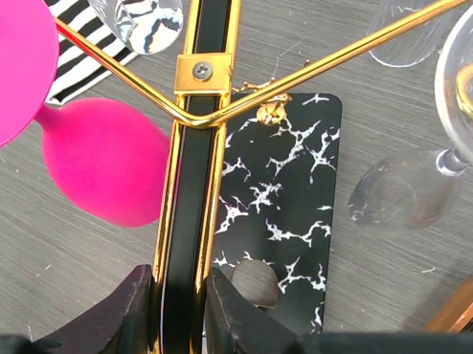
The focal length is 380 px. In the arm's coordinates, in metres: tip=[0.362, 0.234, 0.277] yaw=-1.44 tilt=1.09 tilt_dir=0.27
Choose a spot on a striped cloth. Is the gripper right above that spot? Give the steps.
Striped cloth: pixel (79, 73)
Where the gripper would land: (177, 273)
Error right in the image ≈ -0.192 m
Error up in the image ≈ 0.270 m
Image right, in the arm's axes = (cos(yaw), sin(yaw)) = (cos(-1.44), sin(-1.44)) = (0.130, -0.991)
Image up, in the arm's axes = (-sin(yaw), cos(yaw)) = (0.991, 0.130)
Move = error right * image right + error up * image up = -0.192 * (0.130, -0.991) + 0.270 * (0.991, 0.130) = (0.243, 0.225) m
Goal = tip + move = (0.362, 0.234) + (0.243, 0.225) = (0.605, 0.459) m
Distance to move = sqrt(0.243^2 + 0.225^2) = 0.331 m
Lined up (within 0.02 m)? 0.331 >= 0.02, so no
